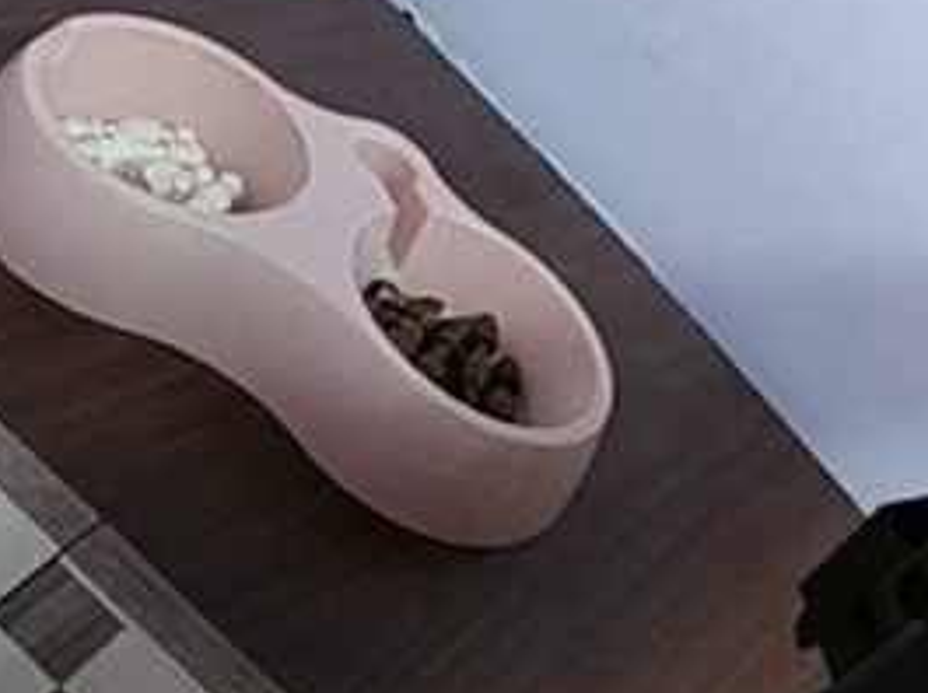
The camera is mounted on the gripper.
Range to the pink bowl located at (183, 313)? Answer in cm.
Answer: 44.1 cm
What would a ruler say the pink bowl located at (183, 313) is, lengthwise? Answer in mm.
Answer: 286 mm
